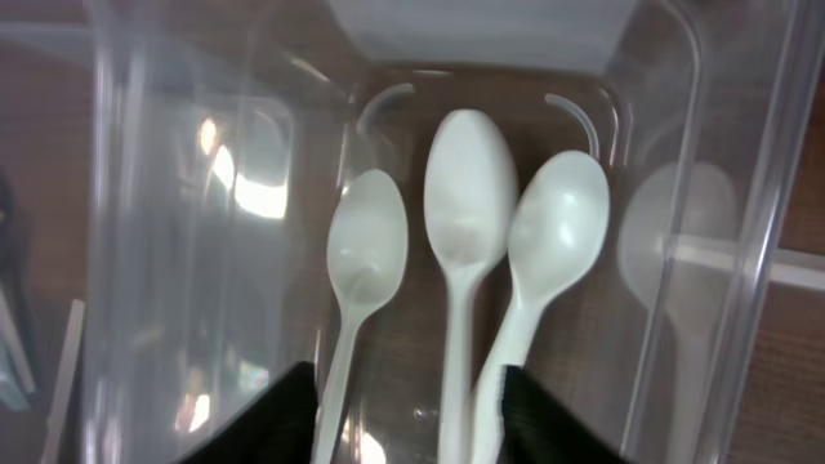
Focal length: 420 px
Compute the distance between the fingertips and the white spoon seen at (560,221).
(1) 4 in (2) 2 in
(1) 4 in
